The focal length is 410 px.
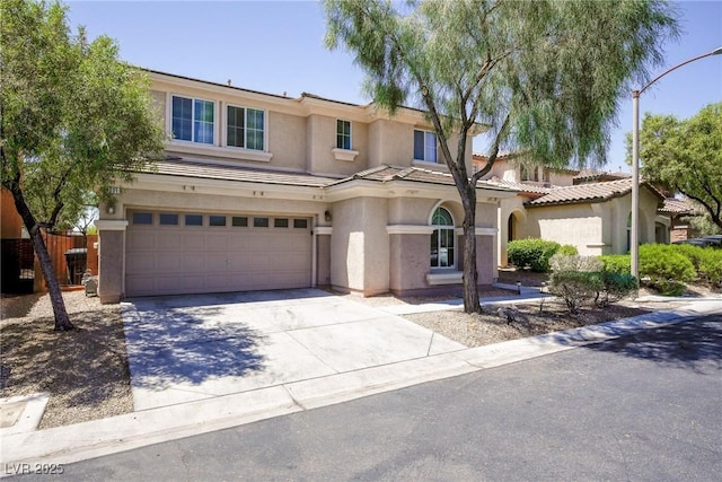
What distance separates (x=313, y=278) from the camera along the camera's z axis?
46.8 ft

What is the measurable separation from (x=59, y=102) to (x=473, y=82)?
26.6ft

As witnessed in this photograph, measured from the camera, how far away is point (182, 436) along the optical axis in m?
4.53

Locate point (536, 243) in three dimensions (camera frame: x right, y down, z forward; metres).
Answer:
(8.34, 0.11, 19.52)

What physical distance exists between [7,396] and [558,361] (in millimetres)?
8324

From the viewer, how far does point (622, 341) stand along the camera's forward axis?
8688 mm

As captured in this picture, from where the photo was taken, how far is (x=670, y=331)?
31.5 feet

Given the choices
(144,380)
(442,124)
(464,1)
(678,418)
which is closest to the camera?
(678,418)

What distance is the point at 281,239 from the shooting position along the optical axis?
13.9m

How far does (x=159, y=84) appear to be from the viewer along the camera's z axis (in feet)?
41.8

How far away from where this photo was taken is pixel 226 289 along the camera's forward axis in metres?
13.0

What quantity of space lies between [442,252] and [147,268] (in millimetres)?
9174

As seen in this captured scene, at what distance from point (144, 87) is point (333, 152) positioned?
7.60 meters

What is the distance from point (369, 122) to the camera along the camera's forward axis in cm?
1591

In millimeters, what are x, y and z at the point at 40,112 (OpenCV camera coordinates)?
(-4835, -1938, 6188)

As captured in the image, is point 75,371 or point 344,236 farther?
point 344,236

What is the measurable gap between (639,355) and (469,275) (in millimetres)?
3858

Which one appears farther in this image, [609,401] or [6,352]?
[6,352]

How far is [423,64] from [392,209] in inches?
174

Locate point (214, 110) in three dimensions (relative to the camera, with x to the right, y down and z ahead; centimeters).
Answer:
(-489, -438, 1373)

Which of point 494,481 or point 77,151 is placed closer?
point 494,481

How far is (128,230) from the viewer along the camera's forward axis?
1160cm

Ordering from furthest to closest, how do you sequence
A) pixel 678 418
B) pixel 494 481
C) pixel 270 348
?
pixel 270 348, pixel 678 418, pixel 494 481
